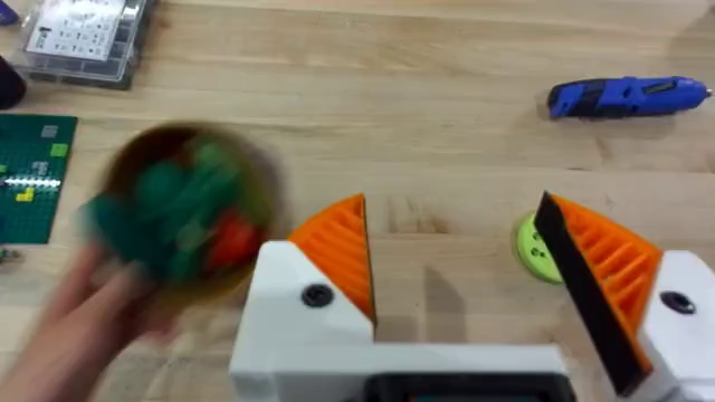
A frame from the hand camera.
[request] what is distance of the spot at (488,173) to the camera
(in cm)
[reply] About 54.5 centimetres
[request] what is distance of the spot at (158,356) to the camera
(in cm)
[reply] About 47.9 centimetres
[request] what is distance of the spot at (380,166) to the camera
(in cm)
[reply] About 53.5 centimetres
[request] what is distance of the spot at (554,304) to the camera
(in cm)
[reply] About 52.6 centimetres
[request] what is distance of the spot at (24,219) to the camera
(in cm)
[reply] About 48.6 centimetres
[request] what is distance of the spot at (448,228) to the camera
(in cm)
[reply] About 53.0 centimetres
